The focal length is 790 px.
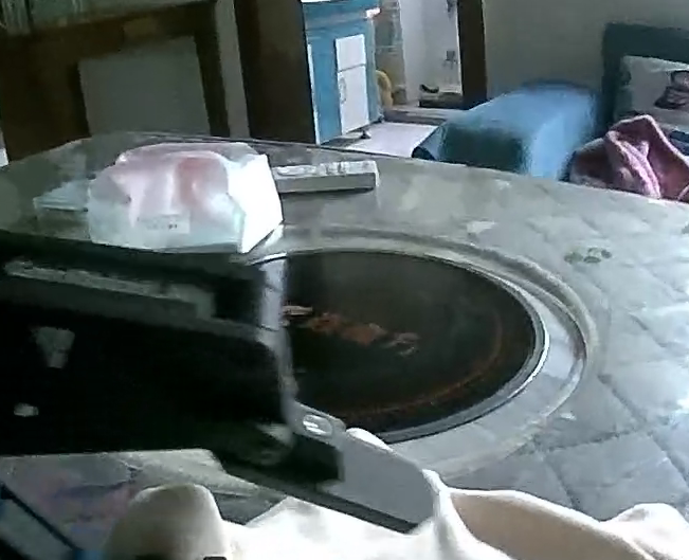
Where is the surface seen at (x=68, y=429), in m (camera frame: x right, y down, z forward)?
(-0.060, 0.032, 0.163)

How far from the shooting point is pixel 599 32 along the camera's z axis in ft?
6.273

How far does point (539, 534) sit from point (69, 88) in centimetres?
271.7

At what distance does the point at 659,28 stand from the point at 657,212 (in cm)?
138.9

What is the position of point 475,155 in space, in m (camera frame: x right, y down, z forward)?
(0.238, -0.224, 1.385)

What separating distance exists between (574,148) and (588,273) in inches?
46.89

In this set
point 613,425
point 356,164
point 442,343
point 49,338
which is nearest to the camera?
point 49,338

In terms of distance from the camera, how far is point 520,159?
136.0 cm

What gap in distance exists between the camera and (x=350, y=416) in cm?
36.4

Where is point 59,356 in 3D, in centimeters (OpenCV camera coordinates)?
(-5.7, 1.5, 14.9)

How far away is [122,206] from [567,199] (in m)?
0.362

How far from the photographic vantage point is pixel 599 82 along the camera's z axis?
6.384ft

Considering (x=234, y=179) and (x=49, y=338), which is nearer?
(x=49, y=338)

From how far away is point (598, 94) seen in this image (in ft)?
5.918

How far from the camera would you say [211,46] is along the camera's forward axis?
8.098 feet

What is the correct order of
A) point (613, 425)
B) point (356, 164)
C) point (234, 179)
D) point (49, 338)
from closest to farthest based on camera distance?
1. point (49, 338)
2. point (613, 425)
3. point (234, 179)
4. point (356, 164)

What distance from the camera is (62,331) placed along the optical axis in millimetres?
146

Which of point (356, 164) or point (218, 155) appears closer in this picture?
point (218, 155)

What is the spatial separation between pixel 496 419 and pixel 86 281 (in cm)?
24.7

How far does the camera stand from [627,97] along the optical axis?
69.11 inches

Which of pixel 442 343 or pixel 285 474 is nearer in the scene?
pixel 285 474

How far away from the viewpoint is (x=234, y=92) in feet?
8.321

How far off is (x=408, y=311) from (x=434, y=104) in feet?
12.248
